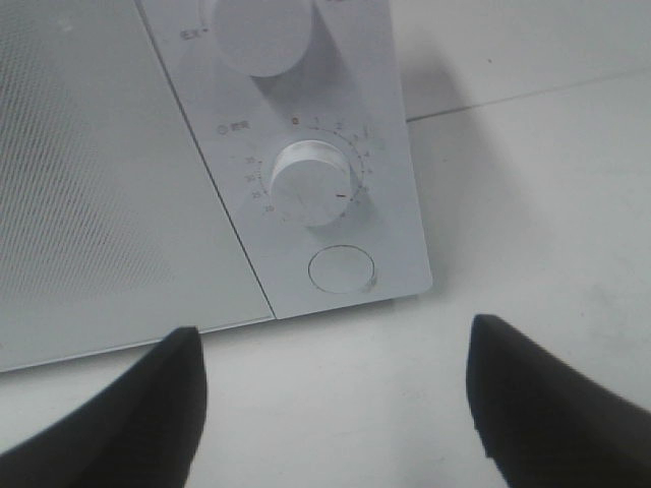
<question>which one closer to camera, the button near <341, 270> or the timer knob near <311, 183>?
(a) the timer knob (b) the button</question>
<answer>(a) the timer knob</answer>
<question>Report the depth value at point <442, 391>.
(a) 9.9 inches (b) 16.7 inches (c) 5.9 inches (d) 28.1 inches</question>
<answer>(a) 9.9 inches</answer>
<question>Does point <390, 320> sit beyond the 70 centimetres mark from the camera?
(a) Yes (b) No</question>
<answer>(b) No</answer>
